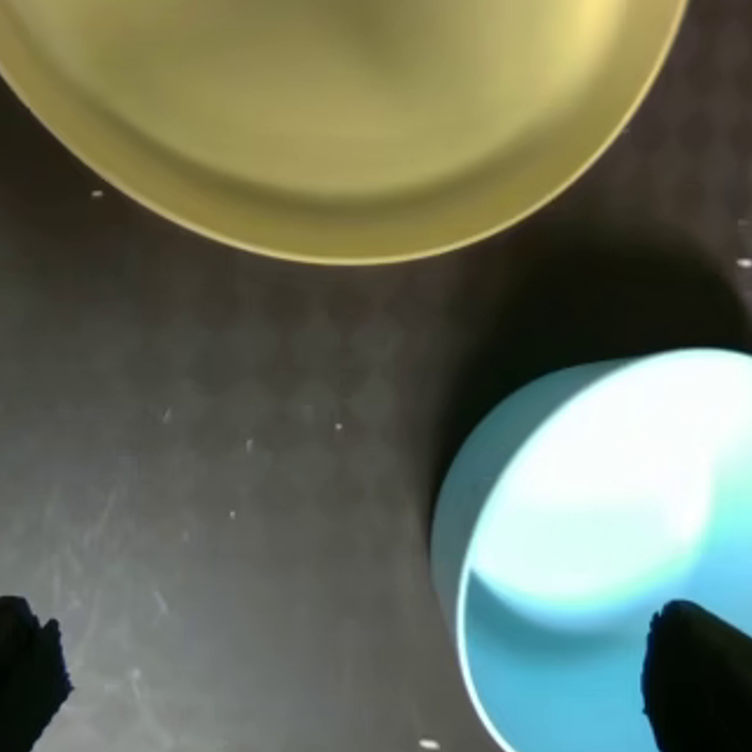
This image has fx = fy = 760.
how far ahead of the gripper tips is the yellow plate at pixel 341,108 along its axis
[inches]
5.4

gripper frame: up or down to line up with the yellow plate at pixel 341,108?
up

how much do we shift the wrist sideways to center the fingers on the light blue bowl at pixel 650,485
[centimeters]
right by 10.0

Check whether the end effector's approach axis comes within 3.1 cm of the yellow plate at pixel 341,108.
No

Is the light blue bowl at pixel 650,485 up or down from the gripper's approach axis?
down

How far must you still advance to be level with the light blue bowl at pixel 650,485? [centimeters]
12.7

